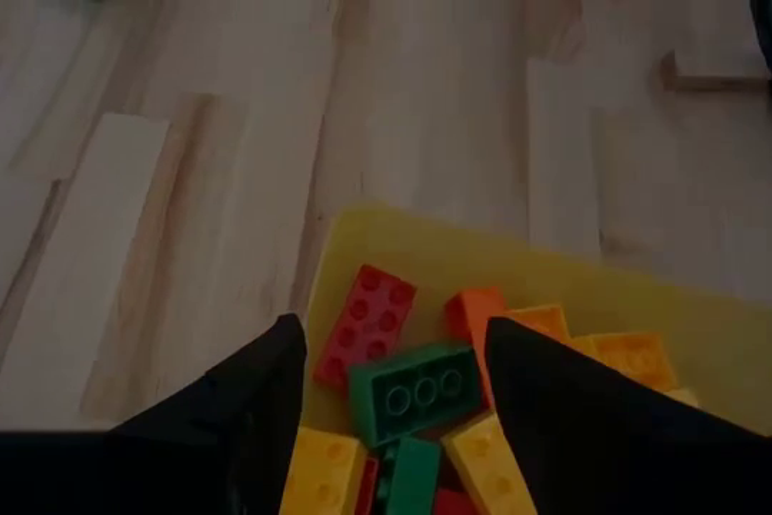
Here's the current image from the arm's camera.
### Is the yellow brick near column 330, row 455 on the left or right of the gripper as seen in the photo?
left

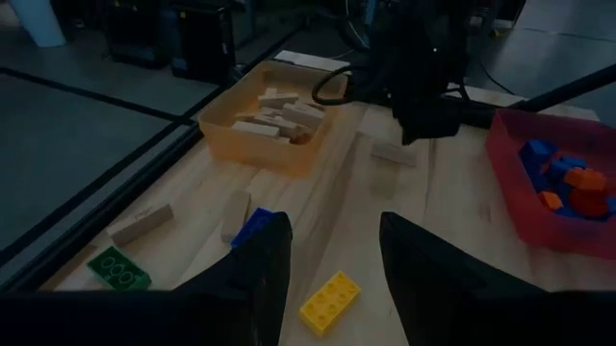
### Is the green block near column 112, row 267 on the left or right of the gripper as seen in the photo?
left

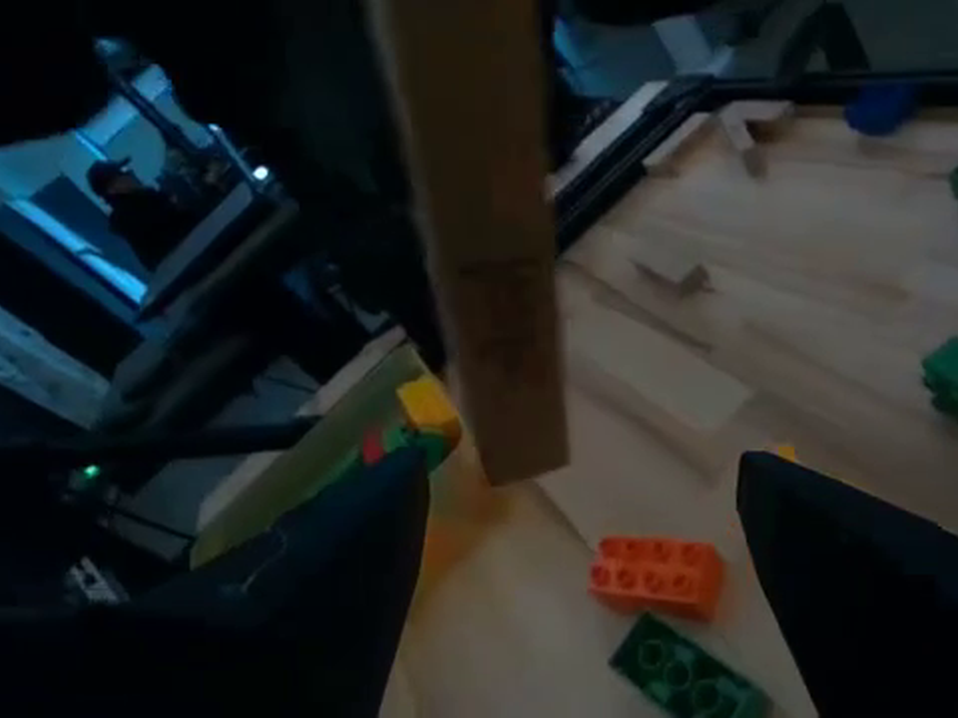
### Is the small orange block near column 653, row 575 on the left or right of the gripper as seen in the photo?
right

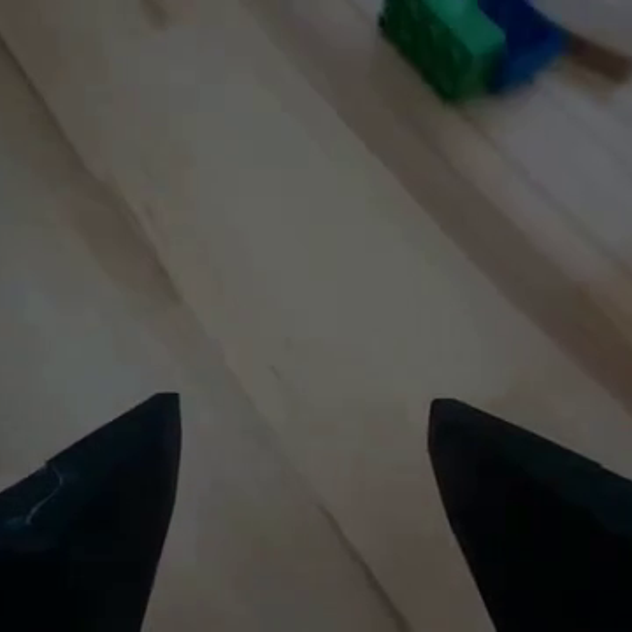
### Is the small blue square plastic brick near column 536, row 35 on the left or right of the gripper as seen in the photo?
right

